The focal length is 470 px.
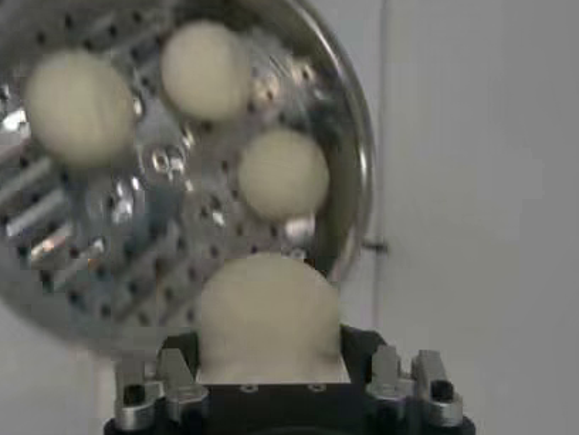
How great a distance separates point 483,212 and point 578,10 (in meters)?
0.20

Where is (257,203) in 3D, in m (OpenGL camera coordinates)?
(-0.026, 0.010, -0.368)

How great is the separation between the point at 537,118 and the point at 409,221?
0.604 feet

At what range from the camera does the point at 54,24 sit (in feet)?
1.12

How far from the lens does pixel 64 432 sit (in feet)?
1.36

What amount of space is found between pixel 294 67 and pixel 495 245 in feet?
0.89

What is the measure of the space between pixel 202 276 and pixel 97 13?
221 mm

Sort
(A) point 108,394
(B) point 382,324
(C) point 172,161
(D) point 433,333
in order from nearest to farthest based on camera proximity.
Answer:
(C) point 172,161 < (A) point 108,394 < (D) point 433,333 < (B) point 382,324

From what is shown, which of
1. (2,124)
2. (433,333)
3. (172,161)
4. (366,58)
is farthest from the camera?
(366,58)

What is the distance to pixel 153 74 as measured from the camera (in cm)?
37.0

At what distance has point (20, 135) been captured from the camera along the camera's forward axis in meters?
0.31

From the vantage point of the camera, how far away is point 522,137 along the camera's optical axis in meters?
0.49

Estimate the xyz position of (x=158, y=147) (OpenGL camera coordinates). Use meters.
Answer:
(-0.103, 0.055, -0.359)

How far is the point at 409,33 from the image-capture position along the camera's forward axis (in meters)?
0.66

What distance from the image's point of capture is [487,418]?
17.87 inches

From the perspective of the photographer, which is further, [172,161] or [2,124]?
[172,161]

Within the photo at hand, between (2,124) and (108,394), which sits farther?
(108,394)

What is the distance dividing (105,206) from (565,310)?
389 mm

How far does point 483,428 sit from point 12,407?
0.44 m

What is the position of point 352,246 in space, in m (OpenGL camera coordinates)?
(0.044, -0.021, -0.338)

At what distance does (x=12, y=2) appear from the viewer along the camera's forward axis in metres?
0.31

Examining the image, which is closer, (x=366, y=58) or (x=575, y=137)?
(x=575, y=137)

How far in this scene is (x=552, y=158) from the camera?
45.4cm
